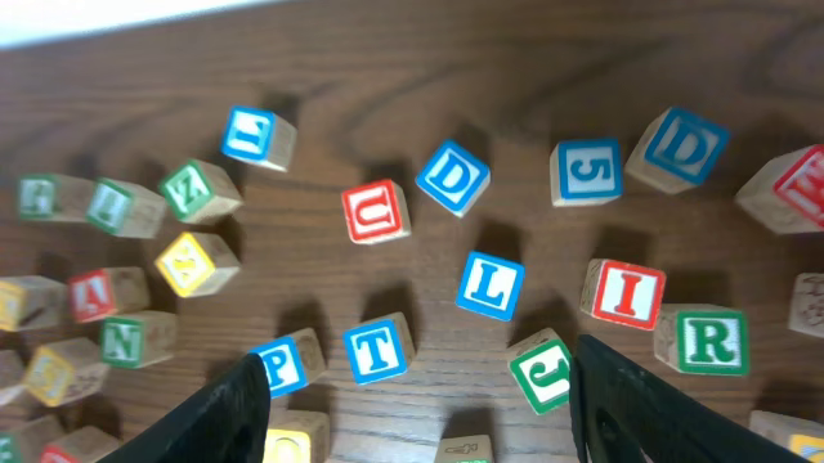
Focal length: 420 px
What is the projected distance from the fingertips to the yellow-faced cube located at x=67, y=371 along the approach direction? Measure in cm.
13.1 cm more.
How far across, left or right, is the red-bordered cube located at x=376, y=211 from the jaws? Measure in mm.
My estimate is 18 mm left.
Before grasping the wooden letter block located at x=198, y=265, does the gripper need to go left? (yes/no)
Yes.
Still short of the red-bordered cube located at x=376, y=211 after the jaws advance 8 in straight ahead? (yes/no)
No.
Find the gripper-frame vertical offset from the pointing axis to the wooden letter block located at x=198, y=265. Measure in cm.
It's 5.4 cm down in the gripper's frame.
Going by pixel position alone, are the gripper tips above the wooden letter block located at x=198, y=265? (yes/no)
No.
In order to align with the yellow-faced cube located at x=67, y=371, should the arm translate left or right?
Left.
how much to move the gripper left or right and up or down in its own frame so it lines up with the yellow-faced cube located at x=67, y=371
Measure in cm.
It's 22.0 cm left and 12.2 cm down.
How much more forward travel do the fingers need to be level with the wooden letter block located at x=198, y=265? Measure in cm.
Around 14.8 cm to go.
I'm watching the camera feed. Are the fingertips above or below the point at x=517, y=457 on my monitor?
In the shot, the fingertips are above the point at x=517, y=457.
